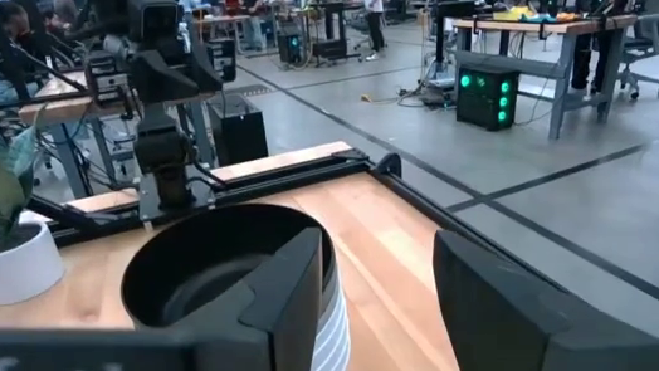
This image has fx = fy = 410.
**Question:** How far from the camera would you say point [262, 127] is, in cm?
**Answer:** That's 234.6 cm.

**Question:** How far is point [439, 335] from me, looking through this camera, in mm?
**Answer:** That's 441 mm.

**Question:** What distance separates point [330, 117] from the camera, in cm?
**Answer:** It's roughly 415.8 cm from the lens.

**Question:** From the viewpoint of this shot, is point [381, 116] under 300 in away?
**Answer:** Yes

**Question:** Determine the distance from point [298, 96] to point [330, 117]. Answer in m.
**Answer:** The distance is about 0.984 m.

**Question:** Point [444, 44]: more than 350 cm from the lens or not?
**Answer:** Yes

